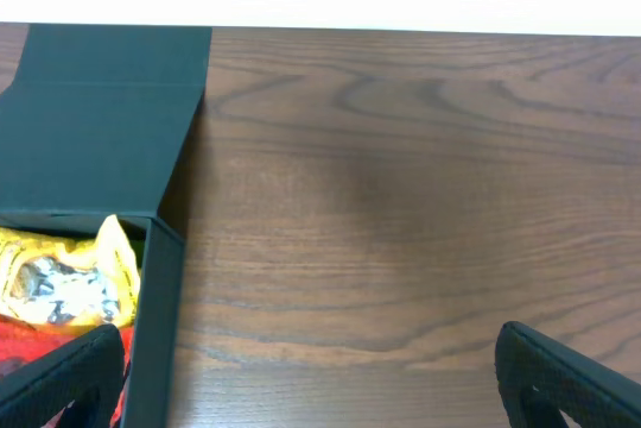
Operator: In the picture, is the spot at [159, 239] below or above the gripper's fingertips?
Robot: Above
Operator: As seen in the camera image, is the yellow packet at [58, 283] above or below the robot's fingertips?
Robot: Above
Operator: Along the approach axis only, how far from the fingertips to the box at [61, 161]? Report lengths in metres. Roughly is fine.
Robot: About 0.23 m
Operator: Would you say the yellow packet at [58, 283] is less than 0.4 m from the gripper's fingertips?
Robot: Yes
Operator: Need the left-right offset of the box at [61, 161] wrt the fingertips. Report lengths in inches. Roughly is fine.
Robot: Left: 8 in
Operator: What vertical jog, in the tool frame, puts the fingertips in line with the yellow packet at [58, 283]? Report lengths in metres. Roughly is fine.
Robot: Down: 0.10 m
